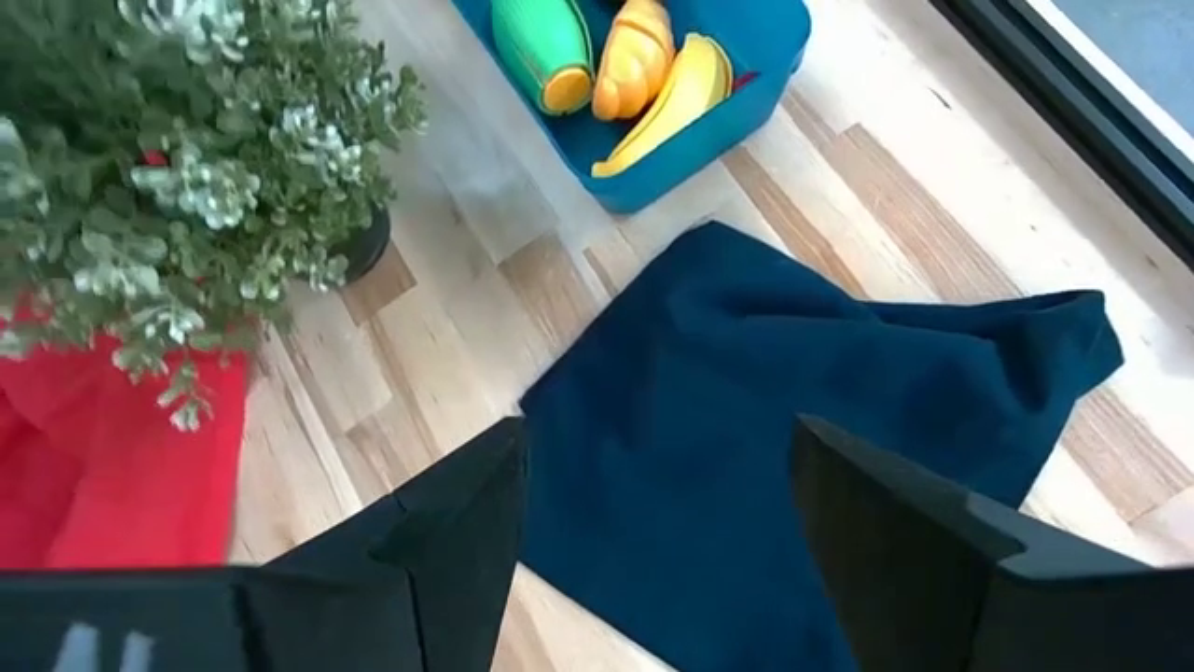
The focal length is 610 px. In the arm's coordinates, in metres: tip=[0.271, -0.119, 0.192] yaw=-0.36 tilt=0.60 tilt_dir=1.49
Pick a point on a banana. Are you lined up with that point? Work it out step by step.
Banana: pixel (672, 103)
Going straight down, the gripper lands at: (706, 459)
Gap right in the image ≈ -0.010 m
Gap up in the image ≈ 0.177 m
Image right, in the arm's axes = (cos(yaw), sin(yaw)) = (cos(-0.36), sin(-0.36)) = (0.936, -0.352)
Image up, in the arm's axes = (-sin(yaw), cos(yaw)) = (0.352, 0.936)
Move = gap right × image right + gap up × image up = -0.010 × (0.936, -0.352) + 0.177 × (0.352, 0.936) = (0.053, 0.169) m
New position = tip + move = (0.271, -0.119) + (0.053, 0.169) = (0.324, 0.050) m
Length of the move = √(0.053² + 0.169²) = 0.177 m
Lined up (within 0.02 m)? 0.177 ≥ 0.02, so no
